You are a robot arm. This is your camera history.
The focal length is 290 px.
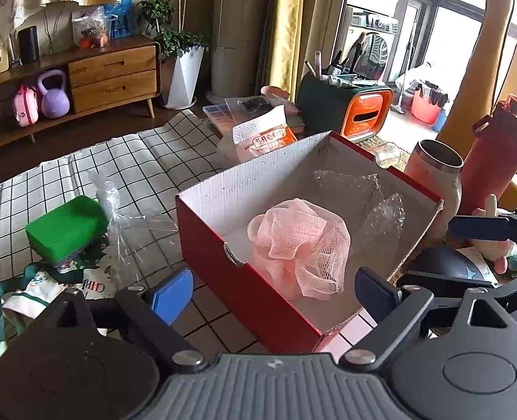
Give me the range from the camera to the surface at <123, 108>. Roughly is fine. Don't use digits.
One hundred sixty-three centimetres.

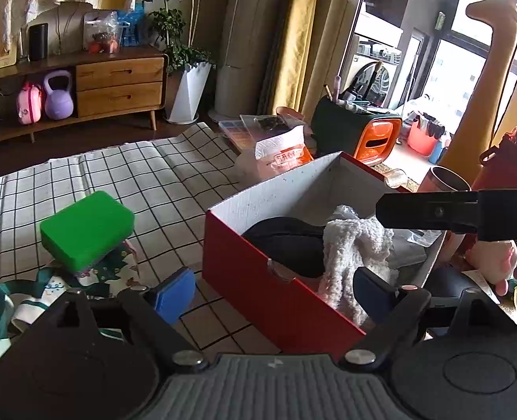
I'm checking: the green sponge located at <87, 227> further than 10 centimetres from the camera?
Yes.

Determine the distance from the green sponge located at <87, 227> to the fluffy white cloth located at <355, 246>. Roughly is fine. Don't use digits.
Twenty-eight centimetres.

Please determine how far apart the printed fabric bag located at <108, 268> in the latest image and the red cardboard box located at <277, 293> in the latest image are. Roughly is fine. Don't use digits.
Nineteen centimetres.

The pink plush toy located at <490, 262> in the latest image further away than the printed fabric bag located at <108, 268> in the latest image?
Yes.

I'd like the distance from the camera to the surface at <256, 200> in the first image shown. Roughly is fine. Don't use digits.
Forty-one centimetres.

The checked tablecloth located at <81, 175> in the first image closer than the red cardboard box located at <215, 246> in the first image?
No.

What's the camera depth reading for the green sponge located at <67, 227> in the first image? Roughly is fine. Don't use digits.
Twenty-nine centimetres.

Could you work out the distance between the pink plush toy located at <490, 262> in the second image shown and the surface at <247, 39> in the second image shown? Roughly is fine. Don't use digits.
One hundred sixty-two centimetres.

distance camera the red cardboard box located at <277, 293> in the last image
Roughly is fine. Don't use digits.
Twenty-six centimetres.

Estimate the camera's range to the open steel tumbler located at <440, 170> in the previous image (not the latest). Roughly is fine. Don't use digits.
Thirty-seven centimetres.

